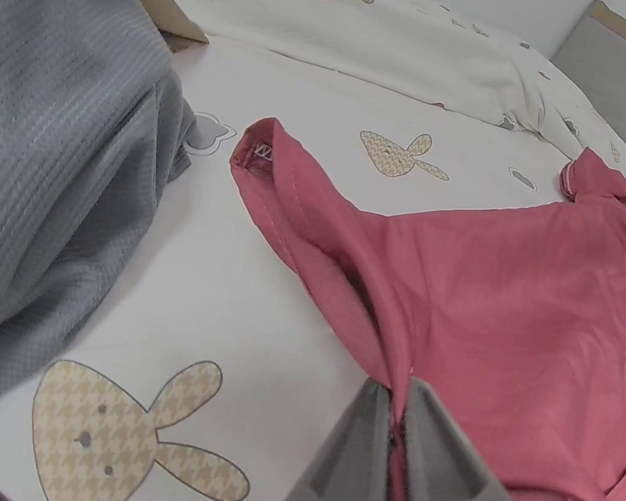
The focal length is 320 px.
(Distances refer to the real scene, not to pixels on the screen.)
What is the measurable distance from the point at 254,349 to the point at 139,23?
6.00 inches

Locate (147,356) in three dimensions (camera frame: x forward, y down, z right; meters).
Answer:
(0.122, 0.042, -0.067)

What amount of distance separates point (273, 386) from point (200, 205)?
10.1 centimetres

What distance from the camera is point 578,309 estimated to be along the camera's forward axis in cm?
17.3

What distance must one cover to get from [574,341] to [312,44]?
1.265ft

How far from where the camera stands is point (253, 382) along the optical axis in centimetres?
12.7

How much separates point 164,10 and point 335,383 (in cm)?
27.4

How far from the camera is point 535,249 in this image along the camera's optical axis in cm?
18.1

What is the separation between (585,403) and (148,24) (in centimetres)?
31.2

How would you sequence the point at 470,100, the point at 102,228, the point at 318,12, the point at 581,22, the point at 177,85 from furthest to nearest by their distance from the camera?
the point at 581,22, the point at 470,100, the point at 318,12, the point at 177,85, the point at 102,228

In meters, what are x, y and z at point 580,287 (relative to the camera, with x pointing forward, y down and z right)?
(0.184, 0.034, 0.199)

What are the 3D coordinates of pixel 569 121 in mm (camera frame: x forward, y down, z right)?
(384, -214, 421)

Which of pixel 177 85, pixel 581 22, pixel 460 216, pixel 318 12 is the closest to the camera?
pixel 177 85

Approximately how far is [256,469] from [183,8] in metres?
0.432

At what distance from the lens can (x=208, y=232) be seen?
16.4 centimetres

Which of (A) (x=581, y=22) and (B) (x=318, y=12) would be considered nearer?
(B) (x=318, y=12)

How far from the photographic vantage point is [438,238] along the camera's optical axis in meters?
0.173

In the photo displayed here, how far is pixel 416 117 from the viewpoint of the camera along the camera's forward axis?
31.7 centimetres

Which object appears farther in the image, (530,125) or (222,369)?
(530,125)

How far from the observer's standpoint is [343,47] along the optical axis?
328 millimetres

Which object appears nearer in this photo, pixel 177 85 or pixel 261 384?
pixel 261 384

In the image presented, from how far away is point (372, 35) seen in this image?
0.327m

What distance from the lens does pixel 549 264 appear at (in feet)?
0.599
